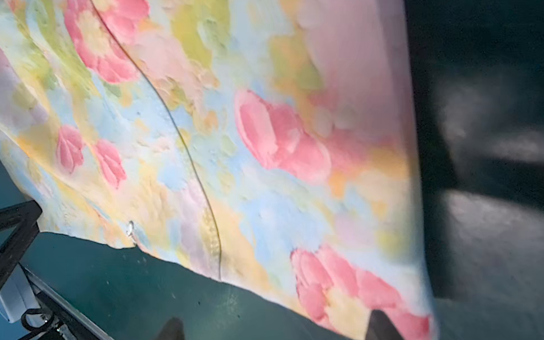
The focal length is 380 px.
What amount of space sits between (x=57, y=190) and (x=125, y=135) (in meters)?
0.146

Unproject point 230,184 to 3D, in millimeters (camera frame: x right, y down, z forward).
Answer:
(-16, 4, 149)

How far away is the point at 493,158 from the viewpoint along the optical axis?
0.098 metres

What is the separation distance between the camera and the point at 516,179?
0.321 feet

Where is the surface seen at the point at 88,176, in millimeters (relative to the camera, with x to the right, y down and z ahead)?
(-114, 2, 237)

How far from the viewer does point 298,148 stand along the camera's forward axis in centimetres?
11.4

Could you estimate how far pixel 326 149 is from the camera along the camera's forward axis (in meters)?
0.108

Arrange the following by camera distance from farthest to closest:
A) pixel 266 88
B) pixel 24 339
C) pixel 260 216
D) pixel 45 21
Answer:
pixel 24 339 > pixel 45 21 > pixel 260 216 > pixel 266 88

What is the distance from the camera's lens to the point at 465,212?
0.362ft

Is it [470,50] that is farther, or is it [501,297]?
[501,297]

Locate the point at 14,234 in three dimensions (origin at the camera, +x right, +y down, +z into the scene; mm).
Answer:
(-227, 51, 341)

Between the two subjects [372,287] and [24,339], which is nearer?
[372,287]

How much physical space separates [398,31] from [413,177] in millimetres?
34

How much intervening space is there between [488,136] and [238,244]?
0.343 ft

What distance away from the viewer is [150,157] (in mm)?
185

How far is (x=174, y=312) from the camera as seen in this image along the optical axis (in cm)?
28.4

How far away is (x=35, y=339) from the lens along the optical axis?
0.529 metres

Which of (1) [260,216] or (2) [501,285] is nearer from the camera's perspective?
(2) [501,285]

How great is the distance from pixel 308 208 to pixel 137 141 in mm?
99

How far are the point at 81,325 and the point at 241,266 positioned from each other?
16.54 inches

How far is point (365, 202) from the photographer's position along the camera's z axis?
0.108 m

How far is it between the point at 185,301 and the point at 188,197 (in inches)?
4.23

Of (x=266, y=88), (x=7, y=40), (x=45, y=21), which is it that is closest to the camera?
(x=266, y=88)
